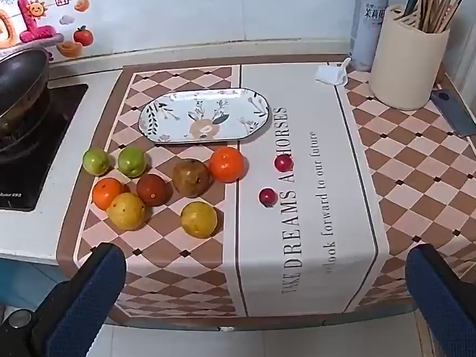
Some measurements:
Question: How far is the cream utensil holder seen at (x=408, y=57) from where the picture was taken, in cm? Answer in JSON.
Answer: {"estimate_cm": 63.3}

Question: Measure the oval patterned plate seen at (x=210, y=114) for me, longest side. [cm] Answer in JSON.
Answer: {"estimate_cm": 28.0}

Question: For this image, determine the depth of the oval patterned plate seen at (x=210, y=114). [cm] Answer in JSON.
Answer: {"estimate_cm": 72.0}

